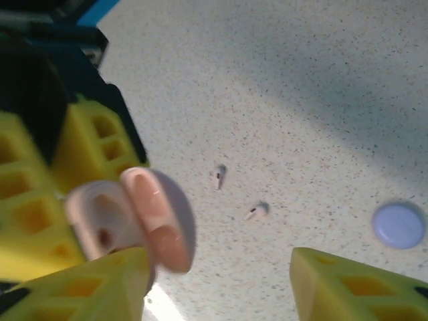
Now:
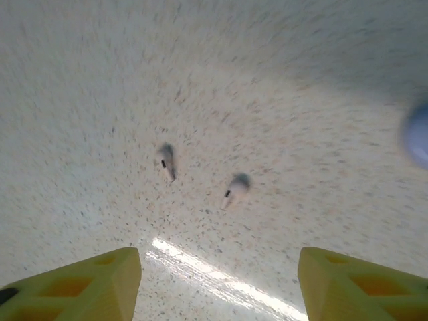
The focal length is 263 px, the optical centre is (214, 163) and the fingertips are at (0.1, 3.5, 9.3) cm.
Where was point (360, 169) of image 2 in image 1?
[342, 229]
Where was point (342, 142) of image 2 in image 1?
[337, 208]
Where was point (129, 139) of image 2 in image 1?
[199, 152]
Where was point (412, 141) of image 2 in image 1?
[378, 223]
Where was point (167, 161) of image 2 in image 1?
[221, 176]
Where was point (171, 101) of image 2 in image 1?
[238, 141]
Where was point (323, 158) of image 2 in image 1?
[322, 213]
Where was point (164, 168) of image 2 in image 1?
[217, 179]
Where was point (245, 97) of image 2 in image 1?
[287, 157]
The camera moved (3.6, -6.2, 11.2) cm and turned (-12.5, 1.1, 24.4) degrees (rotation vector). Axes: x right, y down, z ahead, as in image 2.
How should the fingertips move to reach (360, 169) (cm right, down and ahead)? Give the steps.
In image 1: (342, 229)
Lens distortion: small
Without the rotation = (342, 229) rotated by (12.5, -1.1, -24.4) degrees = (339, 116)
Shift in y = 116 - 169 = -53 px
Pixels from centre = 116 - 163 = -47 px
Depth = (focal length · move down - pixels from centre · move ahead) / shift = (263 · (-6.2) - (-47) · 11.2) / (-53) = (-1630.6 - (-526.4)) / (-53) = -1104.2 / (-53) = 20.8 cm
Right of the camera ≈ 11.7 cm
Down from the camera ≈ 0.5 cm
From the fingertips = (right, down, depth) - fingertips = (11.7, 0.5, 20.8) - (0.1, 3.5, 9.3) = (11.6, -3.0, 11.5) cm
If I closed now, would that point be between the fingertips? no
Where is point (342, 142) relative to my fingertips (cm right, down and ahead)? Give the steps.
In image 1: (337, 208)
Lens distortion: small
Without the rotation = (337, 208) rotated by (12.5, -1.1, -24.4) degrees = (327, 98)
Shift in y = 98 - 142 = -44 px
Pixels from centre = 98 - 163 = -65 px
Depth = (focal length · move down - pixels from centre · move ahead) / shift = (263 · (-6.2) - (-65) · 11.2) / (-44) = (-1630.6 - (-728)) / (-44) = -902.6 / (-44) = 20.5 cm
Right of the camera = (x - centre x) · depth / focal length = (342 - 214) · 20.5 / 263 = 10.0 cm
Down from the camera = (y - centre y) · depth / focal length = (142 - 163) · 20.5 / 263 = -1.6 cm
From the fingertips = (right, down, depth) - fingertips = (10.0, -1.6, 20.5) - (0.1, 3.5, 9.3) = (9.9, -5.1, 11.2) cm
If I closed now, would that point be between the fingertips? no
